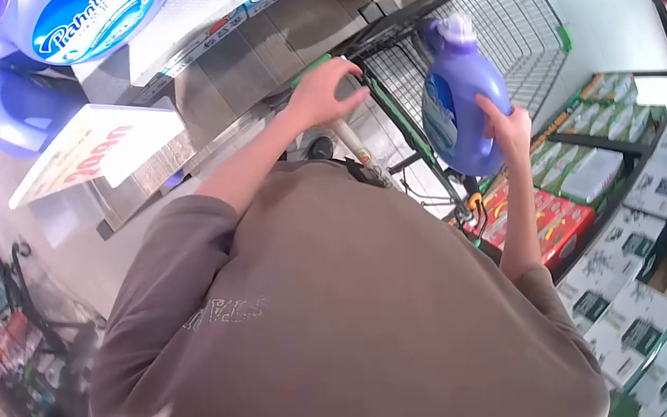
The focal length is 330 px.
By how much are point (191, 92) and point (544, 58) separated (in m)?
1.068

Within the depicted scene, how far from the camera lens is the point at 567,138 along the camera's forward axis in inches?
51.68

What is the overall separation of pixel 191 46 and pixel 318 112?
26.7 cm

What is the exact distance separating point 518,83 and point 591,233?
1.982 ft

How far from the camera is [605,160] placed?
40.14 inches

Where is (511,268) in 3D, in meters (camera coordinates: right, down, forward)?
(0.254, 0.093, 0.415)

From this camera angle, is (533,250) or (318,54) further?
(318,54)

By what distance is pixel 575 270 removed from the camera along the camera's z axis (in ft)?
2.691

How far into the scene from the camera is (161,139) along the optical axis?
0.573 m

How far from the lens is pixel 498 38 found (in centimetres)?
96.5

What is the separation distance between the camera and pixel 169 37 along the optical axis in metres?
0.364

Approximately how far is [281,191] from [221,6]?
27.9cm

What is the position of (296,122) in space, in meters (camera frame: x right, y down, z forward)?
(-0.054, -0.123, 0.458)

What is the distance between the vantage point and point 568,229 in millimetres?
965

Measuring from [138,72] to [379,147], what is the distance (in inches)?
46.66

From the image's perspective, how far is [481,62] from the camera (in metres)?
0.454

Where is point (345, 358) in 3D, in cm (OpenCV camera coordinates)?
(0.7, 10.6, 21.2)

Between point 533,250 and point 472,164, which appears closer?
point 533,250

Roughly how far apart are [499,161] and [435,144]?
0.157m

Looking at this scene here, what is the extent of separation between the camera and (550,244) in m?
0.982
